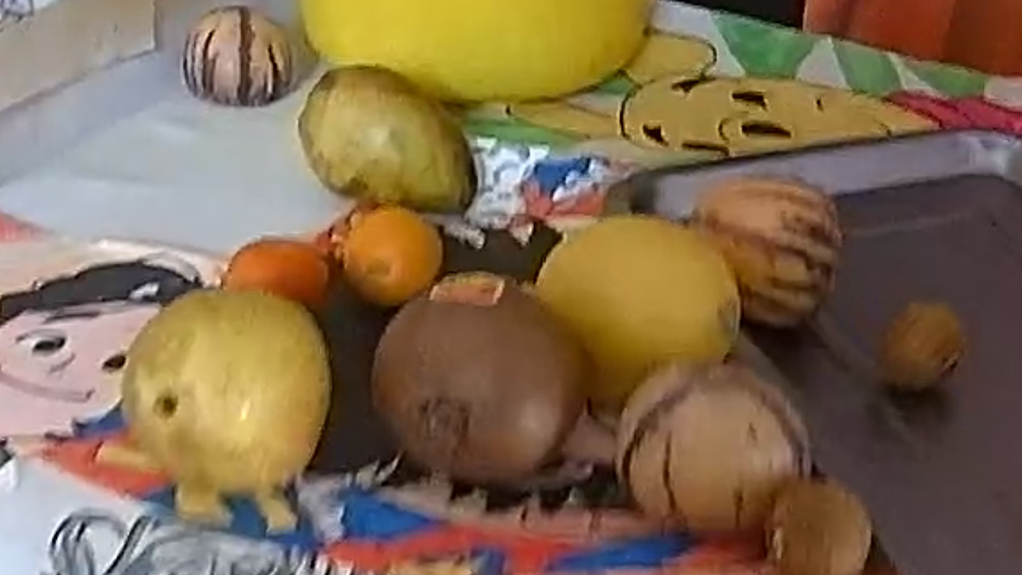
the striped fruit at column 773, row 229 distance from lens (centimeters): 40.7
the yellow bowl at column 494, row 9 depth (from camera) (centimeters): 56.3
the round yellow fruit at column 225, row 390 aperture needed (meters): 0.052
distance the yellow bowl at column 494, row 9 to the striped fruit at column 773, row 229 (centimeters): 21.2
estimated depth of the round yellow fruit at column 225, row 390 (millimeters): 318
